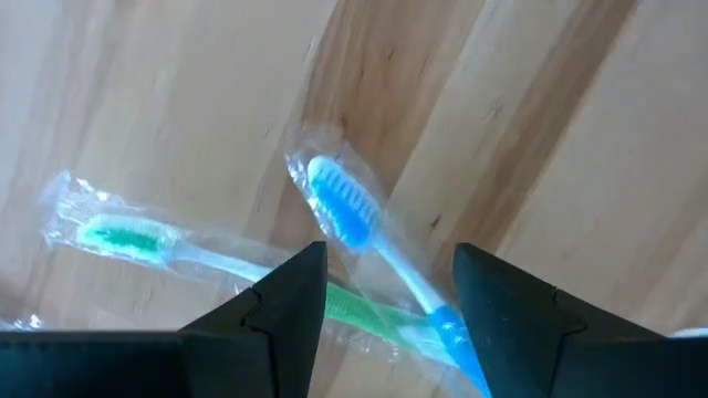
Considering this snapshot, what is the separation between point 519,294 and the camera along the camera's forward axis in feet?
0.237

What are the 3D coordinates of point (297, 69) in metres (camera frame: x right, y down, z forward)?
(-0.020, -0.044, 0.119)

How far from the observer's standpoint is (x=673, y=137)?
0.382 feet

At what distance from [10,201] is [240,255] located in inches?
3.51

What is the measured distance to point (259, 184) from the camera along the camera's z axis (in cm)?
12.7

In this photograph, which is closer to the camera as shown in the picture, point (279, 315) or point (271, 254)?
point (279, 315)

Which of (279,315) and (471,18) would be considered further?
(471,18)

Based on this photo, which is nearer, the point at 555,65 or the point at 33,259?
the point at 555,65

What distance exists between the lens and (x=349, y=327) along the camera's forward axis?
0.440 feet

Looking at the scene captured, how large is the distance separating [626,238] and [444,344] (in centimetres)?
7.4

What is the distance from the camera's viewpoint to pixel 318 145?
123mm

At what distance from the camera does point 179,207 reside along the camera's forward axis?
5.11 inches

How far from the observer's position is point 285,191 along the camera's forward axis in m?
0.127

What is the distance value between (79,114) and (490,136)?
14.3 centimetres

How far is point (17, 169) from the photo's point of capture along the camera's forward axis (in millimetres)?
130

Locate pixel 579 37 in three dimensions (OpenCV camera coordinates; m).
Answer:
(0.070, -0.052, 0.112)

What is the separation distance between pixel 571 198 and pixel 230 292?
0.127 m

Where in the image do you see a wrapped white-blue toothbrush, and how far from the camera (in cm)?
(353,216), 12.4 cm
